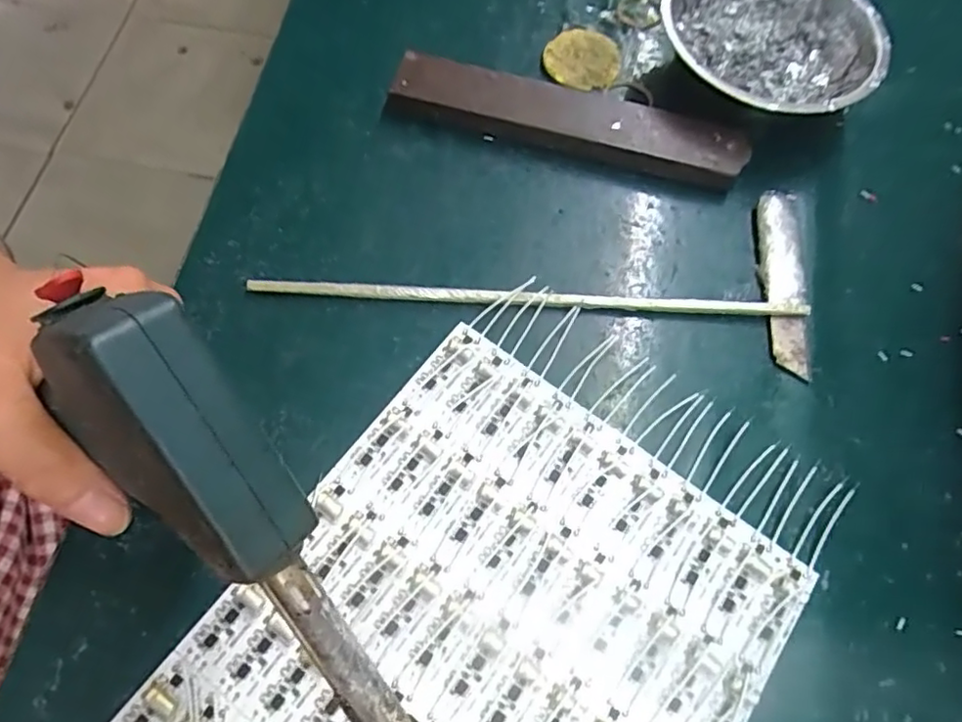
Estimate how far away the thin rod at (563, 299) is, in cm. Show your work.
Endpoints: (245, 285), (808, 310)
Physical size ≈ 28.1 cm
Size in pixels = √((808 - 245)² + (310 - 285)²) = 564 px
Focal length ≈ 610 px
Depth = focal length · physical size / size in pixels = 610 · 28.1 / 564 = 30.4 cm
